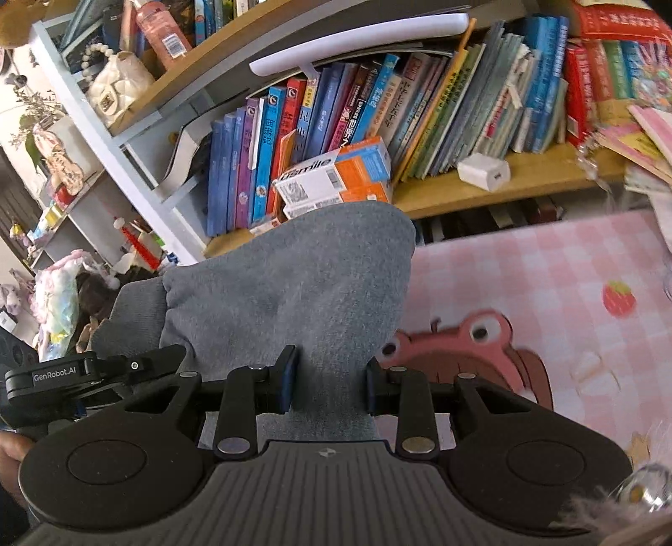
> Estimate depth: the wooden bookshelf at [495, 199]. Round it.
31 centimetres.
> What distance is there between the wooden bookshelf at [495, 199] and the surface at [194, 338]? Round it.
33 centimetres.
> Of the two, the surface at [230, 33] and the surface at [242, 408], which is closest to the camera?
The surface at [242, 408].
